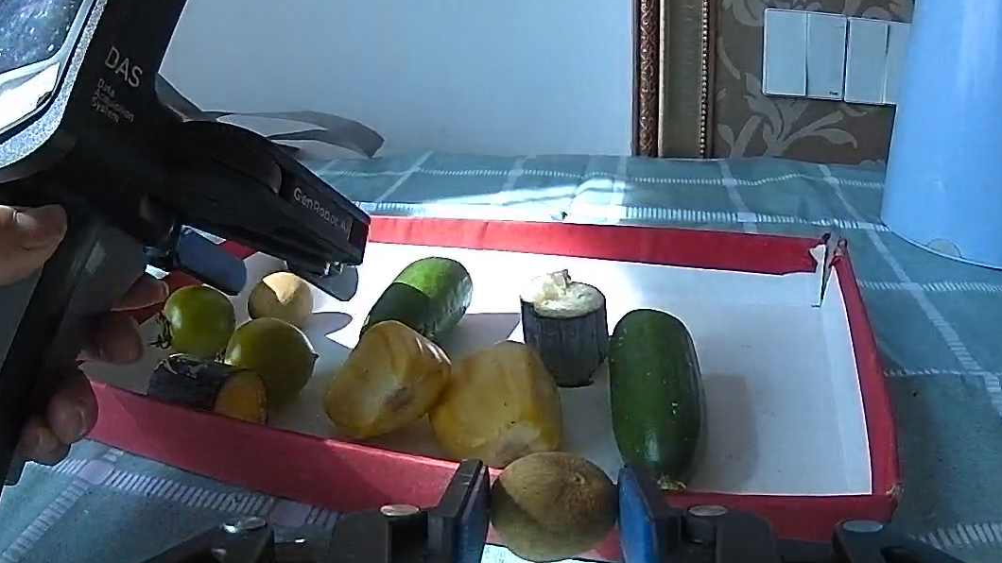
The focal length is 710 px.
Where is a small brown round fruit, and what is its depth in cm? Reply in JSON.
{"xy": [550, 503], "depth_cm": 13.7}
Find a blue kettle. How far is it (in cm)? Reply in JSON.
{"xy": [996, 162], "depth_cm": 38.2}
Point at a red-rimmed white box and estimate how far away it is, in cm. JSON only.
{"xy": [797, 401], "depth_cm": 26.2}
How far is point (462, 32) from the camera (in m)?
0.73
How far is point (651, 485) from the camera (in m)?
0.12
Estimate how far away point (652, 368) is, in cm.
23.5
